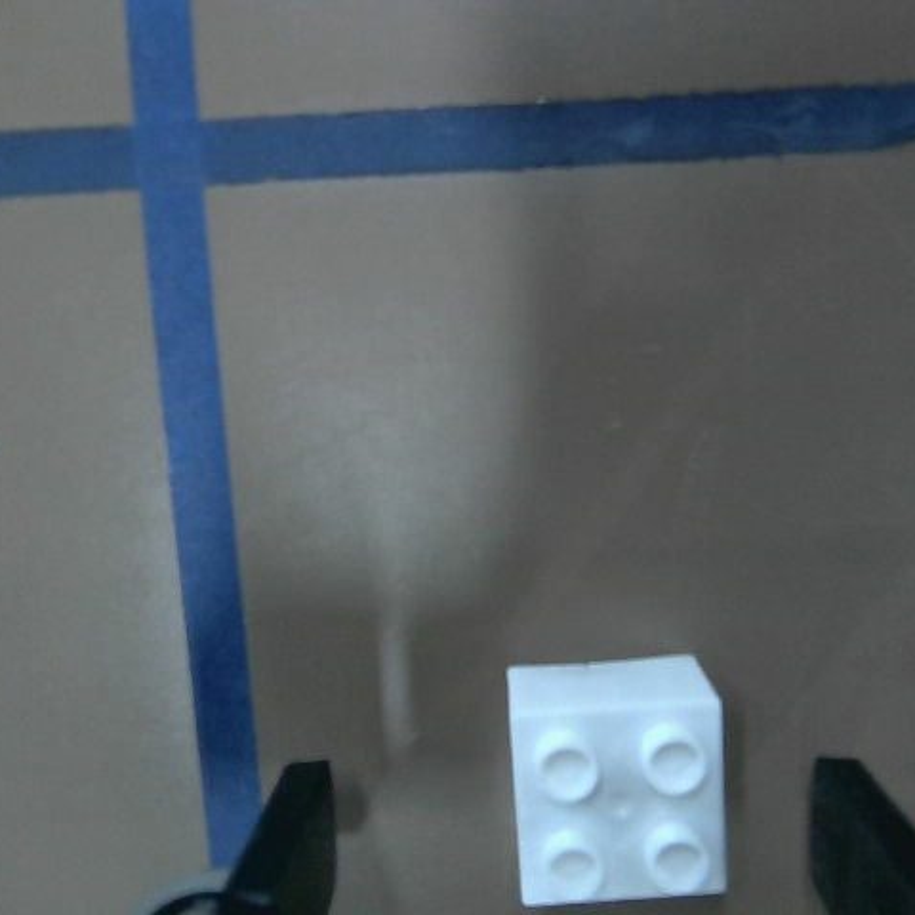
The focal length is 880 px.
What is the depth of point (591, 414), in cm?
14.6
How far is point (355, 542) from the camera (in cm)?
14.9
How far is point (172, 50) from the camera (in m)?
0.138
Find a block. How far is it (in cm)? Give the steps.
Position in the image: (612, 738)
Edges: (515, 786), (723, 773)
Span in pixels = √((723 - 515)² + (786 - 773)²) = 208 px
True span ≈ 3.2 cm
Distance from the camera = focal length × true span / span in pixels = 880 × 3.2 / 208 = 13.5 cm
